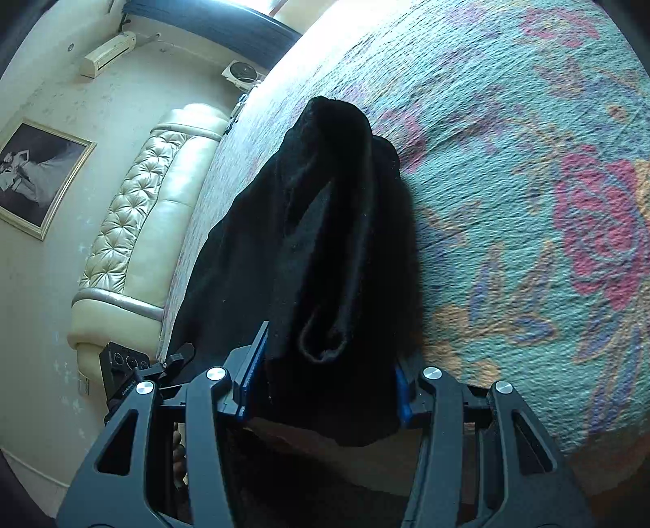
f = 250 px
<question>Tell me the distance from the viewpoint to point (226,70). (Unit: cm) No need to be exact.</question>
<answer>Approx. 202 cm</answer>
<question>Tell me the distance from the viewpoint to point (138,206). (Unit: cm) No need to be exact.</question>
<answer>Approx. 122 cm</answer>
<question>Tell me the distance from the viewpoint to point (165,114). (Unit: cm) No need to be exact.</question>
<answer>Approx. 149 cm</answer>
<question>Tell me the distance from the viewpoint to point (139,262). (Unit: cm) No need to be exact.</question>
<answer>Approx. 111 cm</answer>
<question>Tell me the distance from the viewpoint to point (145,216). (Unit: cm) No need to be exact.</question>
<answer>Approx. 122 cm</answer>
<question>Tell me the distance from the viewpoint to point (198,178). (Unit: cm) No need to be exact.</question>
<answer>Approx. 147 cm</answer>
